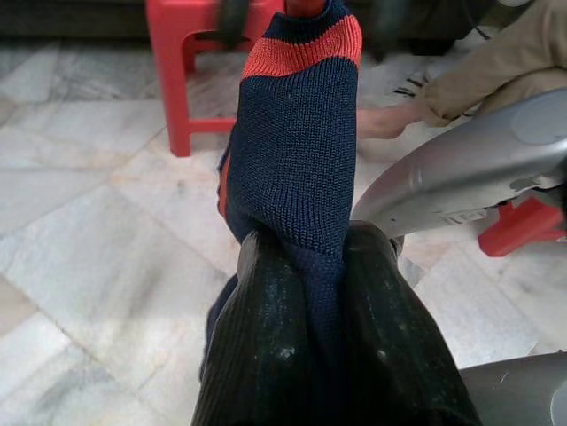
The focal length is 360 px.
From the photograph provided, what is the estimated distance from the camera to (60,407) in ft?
2.24

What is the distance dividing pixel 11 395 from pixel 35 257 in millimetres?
278

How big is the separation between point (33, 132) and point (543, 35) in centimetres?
115.4

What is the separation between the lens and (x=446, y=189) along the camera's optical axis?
1.174 ft

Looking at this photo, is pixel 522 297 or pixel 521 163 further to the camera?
pixel 522 297

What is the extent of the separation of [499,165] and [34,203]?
966 mm

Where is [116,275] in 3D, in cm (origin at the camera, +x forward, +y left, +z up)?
(81.2, 38.8, -14.1)

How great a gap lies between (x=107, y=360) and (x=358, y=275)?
817 millimetres

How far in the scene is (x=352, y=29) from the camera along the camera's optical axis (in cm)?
9.1

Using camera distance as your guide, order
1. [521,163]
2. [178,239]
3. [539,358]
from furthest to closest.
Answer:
[178,239] → [521,163] → [539,358]

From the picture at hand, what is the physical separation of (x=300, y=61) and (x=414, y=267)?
0.89m

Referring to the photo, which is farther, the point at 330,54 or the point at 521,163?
the point at 521,163

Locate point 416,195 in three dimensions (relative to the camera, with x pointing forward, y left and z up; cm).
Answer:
(38.8, -14.2, 2.0)

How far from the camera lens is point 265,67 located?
3.81 inches

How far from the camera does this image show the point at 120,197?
89.5 centimetres

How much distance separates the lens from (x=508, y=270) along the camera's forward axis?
922 millimetres

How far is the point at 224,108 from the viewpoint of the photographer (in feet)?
3.49

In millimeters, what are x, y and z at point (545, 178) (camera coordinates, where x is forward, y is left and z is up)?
(294, -215, 29)

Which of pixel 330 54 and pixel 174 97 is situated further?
pixel 174 97

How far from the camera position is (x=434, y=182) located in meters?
0.36

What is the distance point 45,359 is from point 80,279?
17.0 centimetres

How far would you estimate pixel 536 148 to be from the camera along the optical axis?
28.7cm

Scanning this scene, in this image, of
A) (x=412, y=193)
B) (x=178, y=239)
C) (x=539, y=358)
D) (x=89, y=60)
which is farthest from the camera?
(x=89, y=60)
